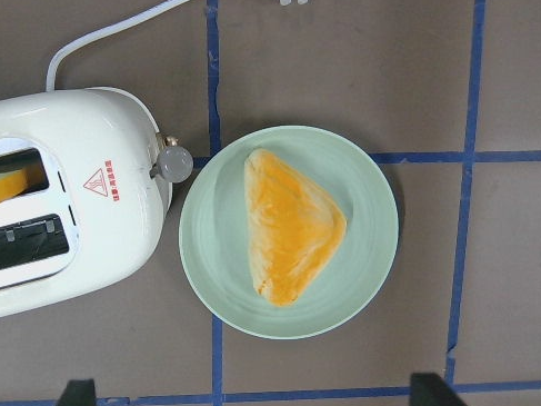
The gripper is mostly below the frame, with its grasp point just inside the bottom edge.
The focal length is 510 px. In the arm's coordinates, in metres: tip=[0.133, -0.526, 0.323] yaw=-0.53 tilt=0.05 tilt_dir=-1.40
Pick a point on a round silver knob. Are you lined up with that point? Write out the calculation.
Round silver knob: at (176, 162)
Where the gripper would land: (213, 218)
Error right in the image: about -0.027 m
Error up in the image: about 0.060 m
Image right, in the arm's axes = (cos(yaw), sin(yaw)) = (cos(-0.53), sin(-0.53)) = (0.863, -0.506)
Image up, in the arm's axes = (-sin(yaw), cos(yaw)) = (0.506, 0.863)
Move = error right * image right + error up * image up = -0.027 * (0.863, -0.506) + 0.060 * (0.506, 0.863) = (0.007, 0.065) m
Target = tip + move = (0.133, -0.526) + (0.007, 0.065) = (0.140, -0.461) m
Distance to move = sqrt(0.007^2 + 0.065^2) = 0.065 m
Lined up (within 0.02 m)? 0.065 >= 0.02, so no
